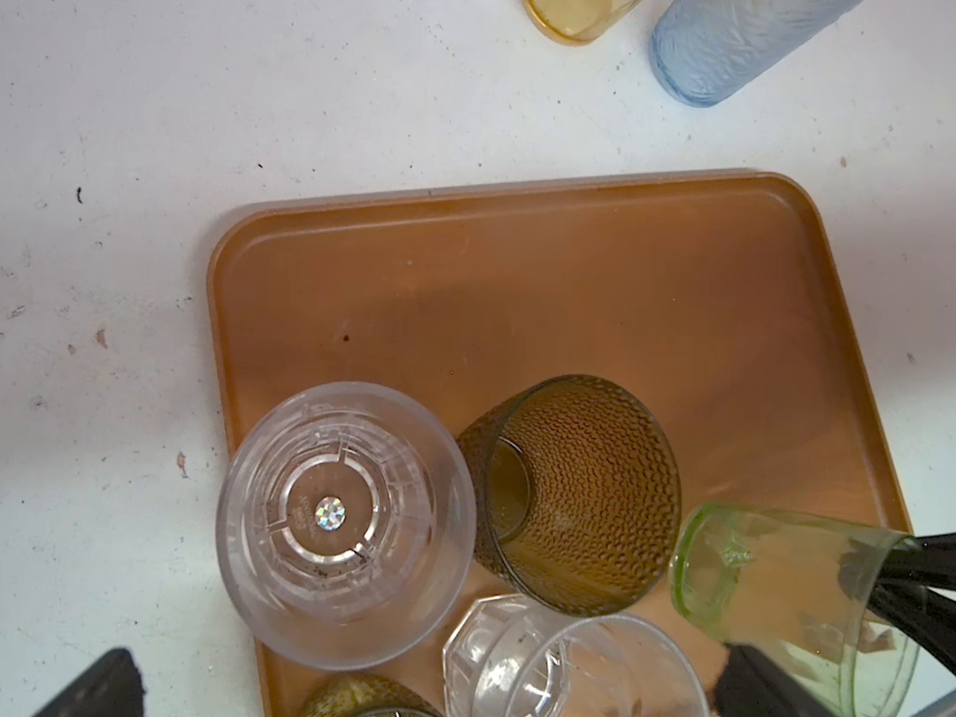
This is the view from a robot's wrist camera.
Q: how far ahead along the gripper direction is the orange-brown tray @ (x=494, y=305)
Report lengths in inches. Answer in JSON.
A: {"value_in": 9.2}
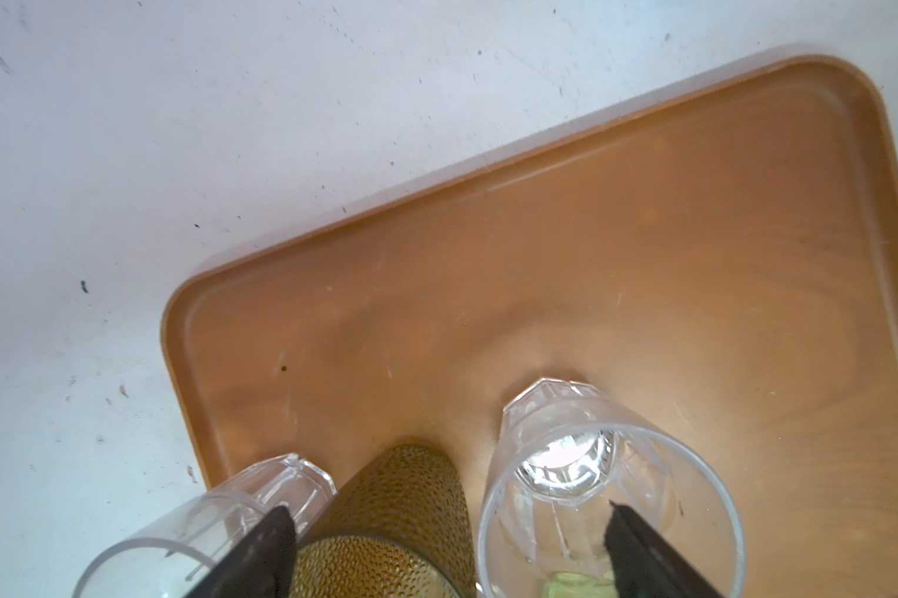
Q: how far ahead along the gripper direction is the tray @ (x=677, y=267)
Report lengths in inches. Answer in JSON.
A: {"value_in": 5.0}
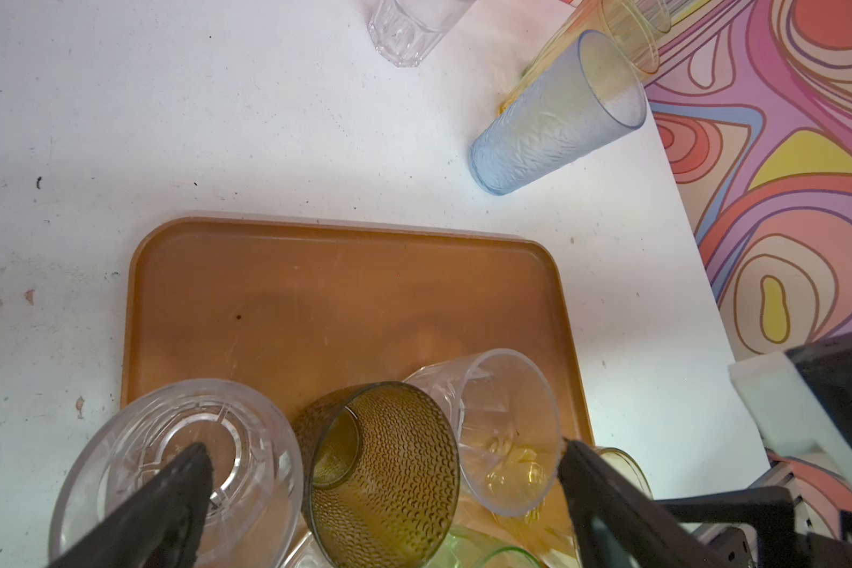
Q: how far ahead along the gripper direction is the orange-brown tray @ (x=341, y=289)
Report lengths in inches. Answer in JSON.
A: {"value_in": 7.1}
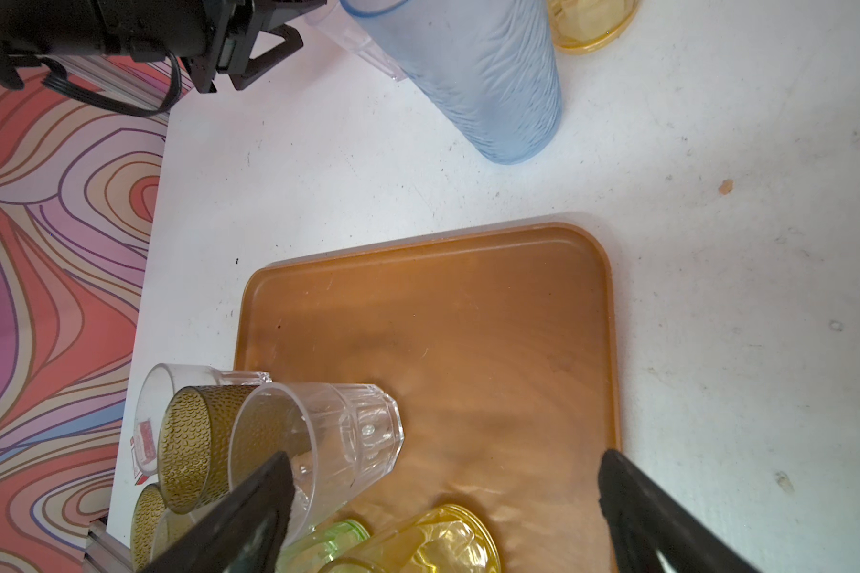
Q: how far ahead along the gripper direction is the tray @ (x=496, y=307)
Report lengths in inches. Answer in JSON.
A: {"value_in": 5.2}
